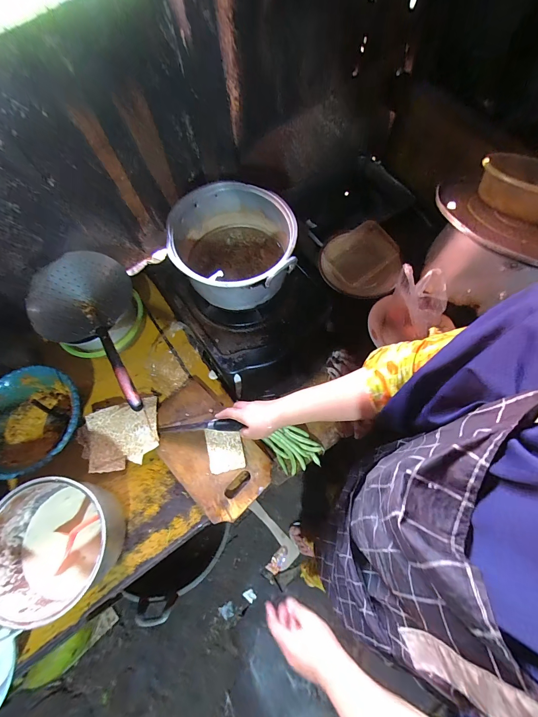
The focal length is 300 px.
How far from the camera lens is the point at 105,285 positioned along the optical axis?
69.1cm

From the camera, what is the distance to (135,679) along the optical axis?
3.317ft

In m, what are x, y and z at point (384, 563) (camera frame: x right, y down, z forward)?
(0.122, 0.217, 0.320)

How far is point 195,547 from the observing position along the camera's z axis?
2.804ft

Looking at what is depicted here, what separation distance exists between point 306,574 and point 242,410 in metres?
0.661

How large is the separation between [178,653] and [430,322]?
4.325 feet

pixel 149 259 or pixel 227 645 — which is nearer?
pixel 149 259

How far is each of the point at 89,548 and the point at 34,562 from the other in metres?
0.100

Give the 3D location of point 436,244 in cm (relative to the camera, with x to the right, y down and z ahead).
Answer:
(38.6, -26.2, 69.9)

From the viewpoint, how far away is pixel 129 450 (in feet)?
2.018

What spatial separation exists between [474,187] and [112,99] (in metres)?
0.751

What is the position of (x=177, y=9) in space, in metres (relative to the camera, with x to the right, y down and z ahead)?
(-0.138, -0.524, 0.455)

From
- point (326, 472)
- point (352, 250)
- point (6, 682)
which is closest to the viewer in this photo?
point (6, 682)

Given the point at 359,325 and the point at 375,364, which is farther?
the point at 359,325

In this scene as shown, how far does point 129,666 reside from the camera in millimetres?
1019

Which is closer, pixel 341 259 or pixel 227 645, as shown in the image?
pixel 341 259

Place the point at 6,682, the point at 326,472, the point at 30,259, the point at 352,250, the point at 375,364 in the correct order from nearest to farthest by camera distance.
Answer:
the point at 375,364
the point at 6,682
the point at 30,259
the point at 352,250
the point at 326,472

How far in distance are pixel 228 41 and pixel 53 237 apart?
0.517 meters

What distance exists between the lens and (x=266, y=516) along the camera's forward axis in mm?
1150

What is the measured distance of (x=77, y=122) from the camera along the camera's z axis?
516 millimetres

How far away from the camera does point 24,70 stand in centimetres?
43.3

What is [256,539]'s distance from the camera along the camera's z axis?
1117mm

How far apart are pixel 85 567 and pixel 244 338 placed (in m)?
0.504
